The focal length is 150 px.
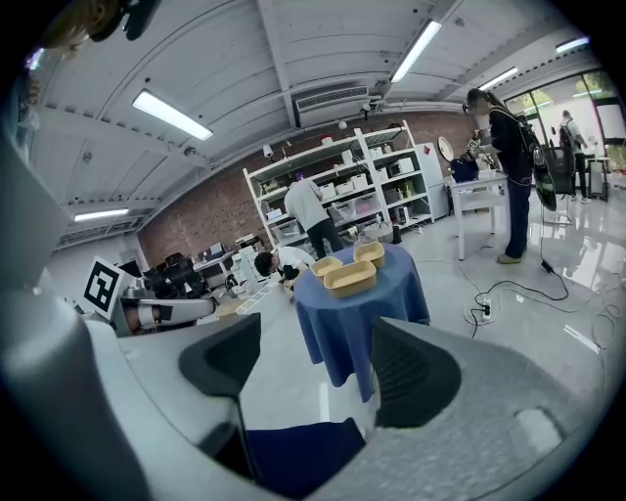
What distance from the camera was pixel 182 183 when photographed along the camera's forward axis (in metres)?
2.69

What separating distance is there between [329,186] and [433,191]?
2002mm

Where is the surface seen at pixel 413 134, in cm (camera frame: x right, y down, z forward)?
(223.6, -248.7, 247.8)

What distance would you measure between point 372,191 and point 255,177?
2.03 meters

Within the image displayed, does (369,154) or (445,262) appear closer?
(445,262)

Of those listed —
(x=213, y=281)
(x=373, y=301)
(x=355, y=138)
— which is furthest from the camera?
(x=213, y=281)

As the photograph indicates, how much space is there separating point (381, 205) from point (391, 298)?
7.317 ft

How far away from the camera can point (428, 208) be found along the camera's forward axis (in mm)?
2321

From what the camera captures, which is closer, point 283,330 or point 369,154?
point 283,330

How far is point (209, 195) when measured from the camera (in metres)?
2.82

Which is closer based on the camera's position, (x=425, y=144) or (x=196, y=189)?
(x=425, y=144)

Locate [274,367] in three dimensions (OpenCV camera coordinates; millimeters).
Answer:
(-284, 890, 885)

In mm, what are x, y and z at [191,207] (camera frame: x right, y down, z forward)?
(-2885, -891, 2871)

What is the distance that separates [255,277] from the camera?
8.703ft

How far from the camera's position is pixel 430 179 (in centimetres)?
217.7

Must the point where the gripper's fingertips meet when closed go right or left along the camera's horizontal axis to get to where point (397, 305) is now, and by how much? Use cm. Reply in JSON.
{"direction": "right", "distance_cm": 24.7}

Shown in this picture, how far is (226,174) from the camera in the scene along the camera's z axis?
2.73 metres

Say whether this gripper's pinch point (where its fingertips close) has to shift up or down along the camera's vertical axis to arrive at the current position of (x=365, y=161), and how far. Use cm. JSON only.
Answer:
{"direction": "up", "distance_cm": 138.1}

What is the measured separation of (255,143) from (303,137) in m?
0.96

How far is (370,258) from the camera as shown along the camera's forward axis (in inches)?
24.00

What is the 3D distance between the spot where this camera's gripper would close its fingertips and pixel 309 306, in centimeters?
37.4

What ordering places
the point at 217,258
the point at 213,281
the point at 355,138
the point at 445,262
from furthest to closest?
the point at 213,281
the point at 217,258
the point at 355,138
the point at 445,262

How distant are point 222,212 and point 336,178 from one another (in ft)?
8.21

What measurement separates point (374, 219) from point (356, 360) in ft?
7.32

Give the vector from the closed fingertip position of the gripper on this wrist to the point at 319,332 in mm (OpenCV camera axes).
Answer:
(27, 233, 342)

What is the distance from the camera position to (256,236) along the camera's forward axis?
2850mm

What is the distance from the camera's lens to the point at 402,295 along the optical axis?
0.39 meters
